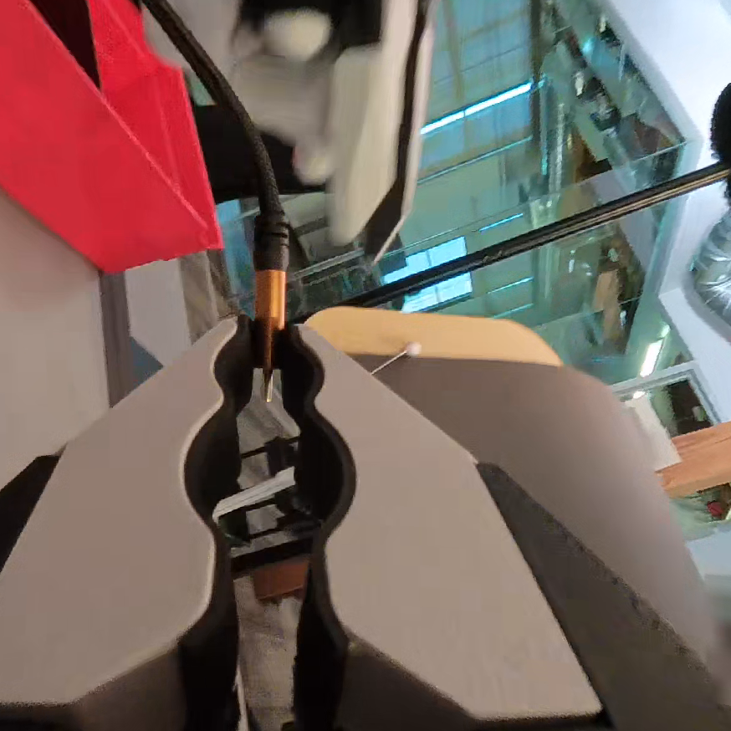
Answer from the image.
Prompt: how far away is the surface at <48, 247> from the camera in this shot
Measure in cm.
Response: roughly 46.4 cm

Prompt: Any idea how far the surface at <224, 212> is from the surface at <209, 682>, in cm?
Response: roughly 445.7 cm

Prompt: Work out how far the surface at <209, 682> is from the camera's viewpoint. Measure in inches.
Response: roughly 2.7 in

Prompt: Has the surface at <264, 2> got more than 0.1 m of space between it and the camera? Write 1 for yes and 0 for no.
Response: 1

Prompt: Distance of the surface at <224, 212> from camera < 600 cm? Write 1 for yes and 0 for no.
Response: 1

